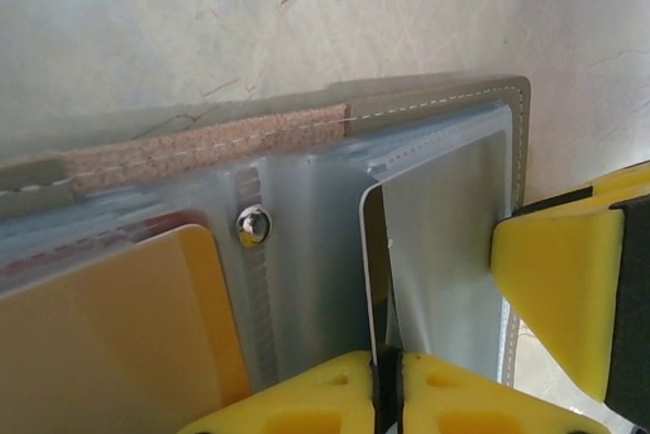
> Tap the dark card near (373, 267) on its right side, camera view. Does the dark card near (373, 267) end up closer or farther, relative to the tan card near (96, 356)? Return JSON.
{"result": "closer"}
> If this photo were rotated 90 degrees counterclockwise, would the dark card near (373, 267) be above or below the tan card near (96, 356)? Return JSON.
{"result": "above"}
